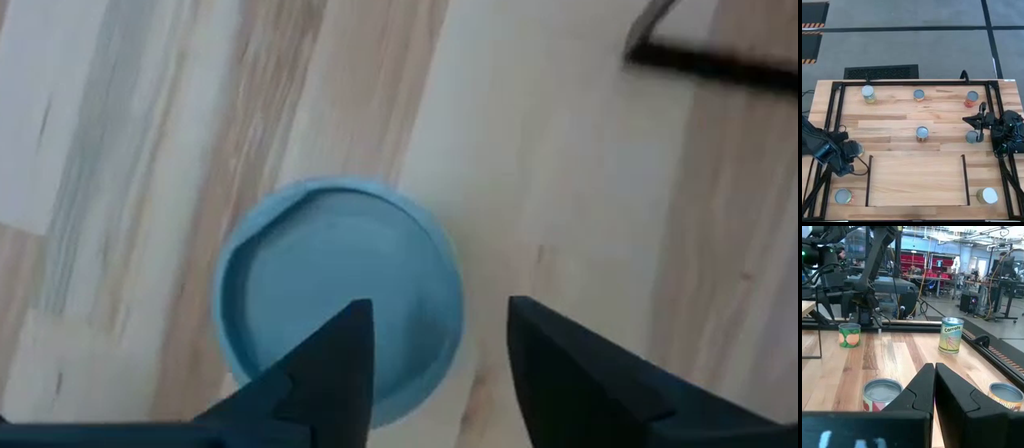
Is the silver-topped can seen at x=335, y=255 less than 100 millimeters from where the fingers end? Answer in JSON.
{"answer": true}
